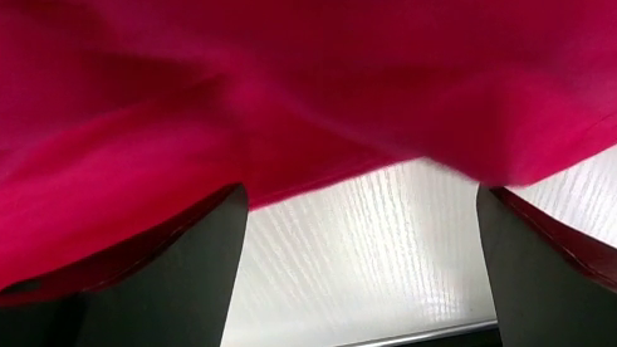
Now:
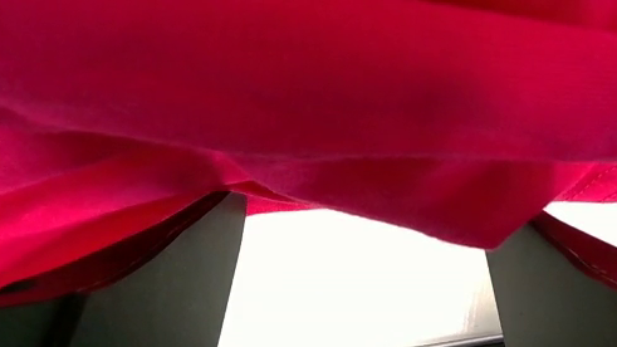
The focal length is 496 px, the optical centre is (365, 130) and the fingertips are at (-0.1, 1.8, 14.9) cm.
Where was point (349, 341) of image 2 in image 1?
[352, 326]
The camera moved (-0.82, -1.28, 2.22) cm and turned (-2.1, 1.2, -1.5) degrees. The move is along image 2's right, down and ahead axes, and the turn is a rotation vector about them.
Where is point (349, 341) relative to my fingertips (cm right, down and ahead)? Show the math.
In image 1: (352, 326)
Lens distortion: small
Without the rotation = (352, 326) rotated by (2.1, -1.2, 1.5) degrees = (337, 305)
Parallax in y = 305 - 341 = -36 px
Pixels from centre = 305 - 130 = 175 px
Depth = (focal length * move down - pixels from centre * move ahead) / parallax = (496 * (-1.28) - 175 * 2.22) / (-36) = (-634.88 - 388.5) / (-36) = -1023.38 / (-36) = 28.4 cm
Right of the camera ~ -0.9 cm
Down from the camera ~ 12.2 cm
From the fingertips = (right, down, depth) - fingertips = (-0.9, 12.2, 28.4) - (-0.1, 1.8, 14.9) = (-0.8, 10.4, 13.5) cm
Between the fingers? no
